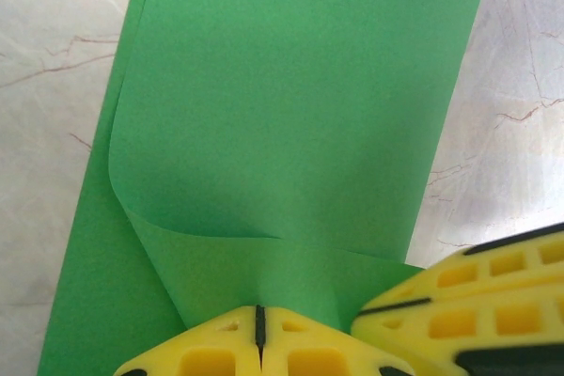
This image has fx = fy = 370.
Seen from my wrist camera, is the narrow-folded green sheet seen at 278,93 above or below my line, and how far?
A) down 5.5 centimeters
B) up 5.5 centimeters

B) up 5.5 centimeters

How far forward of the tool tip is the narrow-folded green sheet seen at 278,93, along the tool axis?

1.9 centimeters

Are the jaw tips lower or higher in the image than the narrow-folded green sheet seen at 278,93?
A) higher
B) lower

B) lower

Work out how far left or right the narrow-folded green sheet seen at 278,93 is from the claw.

right 0.4 centimeters

